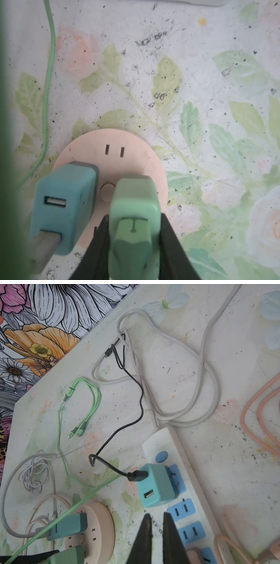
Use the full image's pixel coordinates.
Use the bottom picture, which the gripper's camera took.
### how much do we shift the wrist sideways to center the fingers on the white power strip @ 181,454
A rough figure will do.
4 cm to the right

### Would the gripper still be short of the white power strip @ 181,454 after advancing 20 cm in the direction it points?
No

